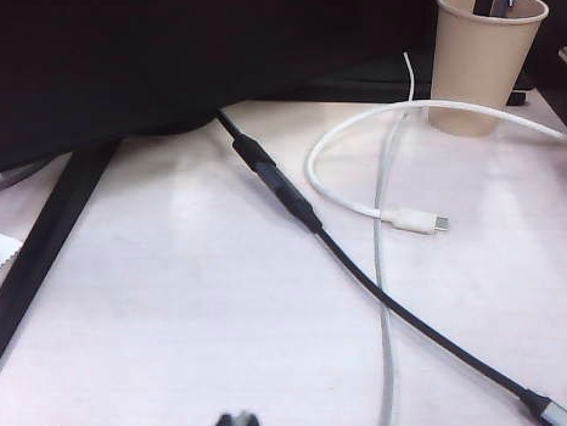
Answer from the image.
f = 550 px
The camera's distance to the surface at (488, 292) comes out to 29cm.
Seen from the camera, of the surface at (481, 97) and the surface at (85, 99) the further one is the surface at (481, 97).
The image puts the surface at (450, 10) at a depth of 37cm.
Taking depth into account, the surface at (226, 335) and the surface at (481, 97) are 26cm apart.
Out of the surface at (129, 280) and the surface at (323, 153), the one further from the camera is the surface at (323, 153).
